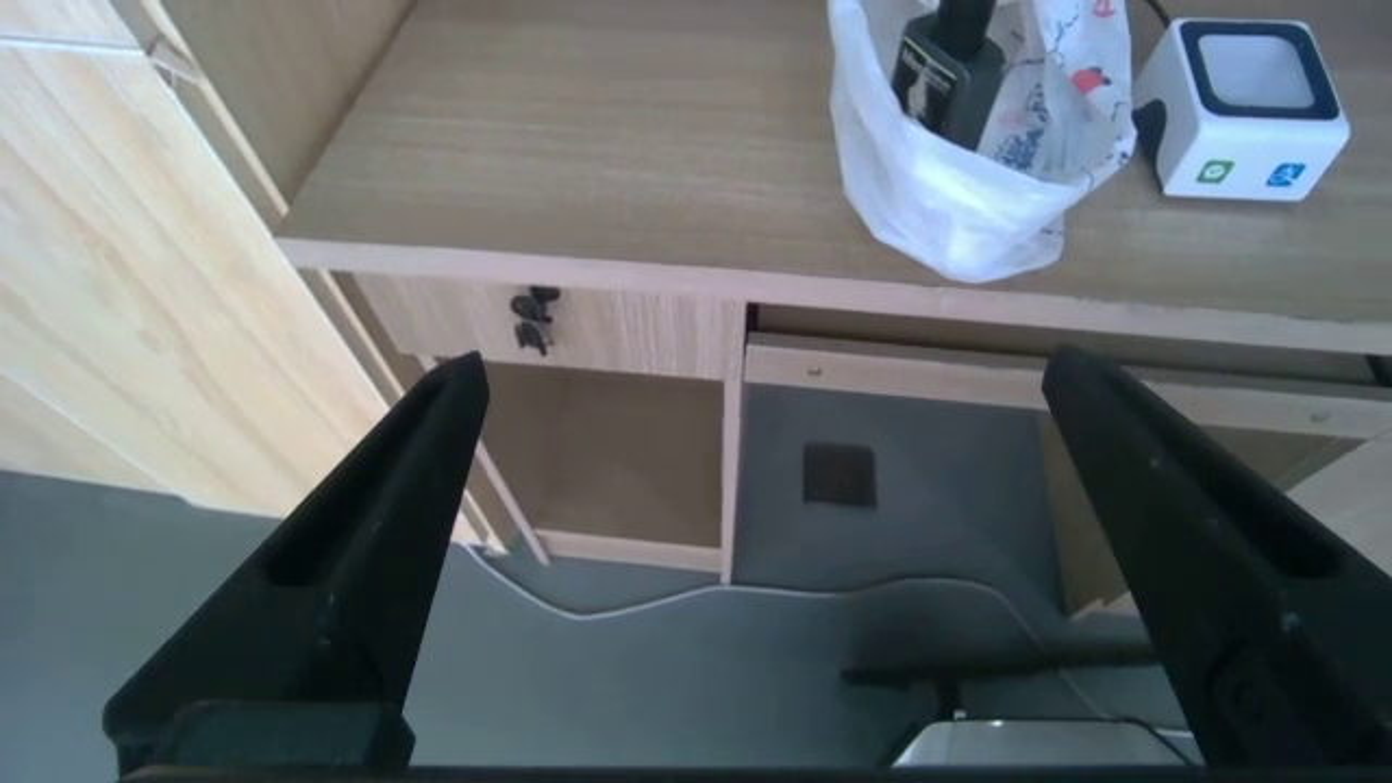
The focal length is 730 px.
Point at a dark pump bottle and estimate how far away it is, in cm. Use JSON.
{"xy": [949, 66], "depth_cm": 42.8}
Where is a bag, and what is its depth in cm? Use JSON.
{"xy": [964, 207], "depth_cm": 39.9}
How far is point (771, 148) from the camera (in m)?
0.530
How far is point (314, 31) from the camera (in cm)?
52.8
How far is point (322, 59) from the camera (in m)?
0.540
